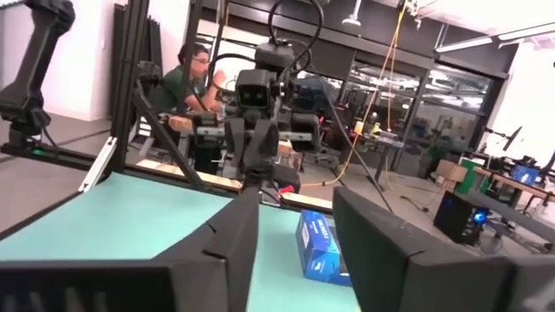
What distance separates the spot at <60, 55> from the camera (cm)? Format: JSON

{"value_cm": 335.2}

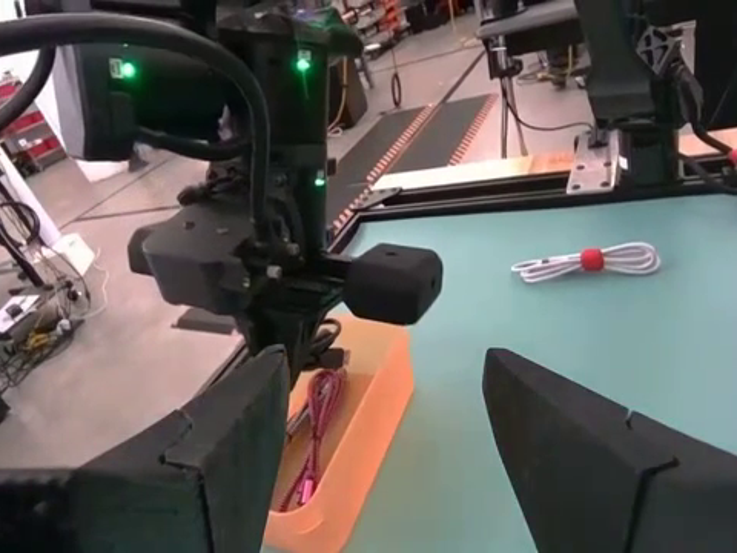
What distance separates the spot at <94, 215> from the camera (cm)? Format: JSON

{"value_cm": 442.3}

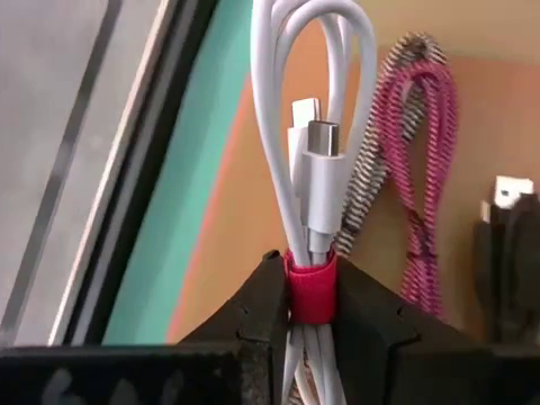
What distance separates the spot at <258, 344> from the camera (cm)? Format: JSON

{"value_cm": 5.6}

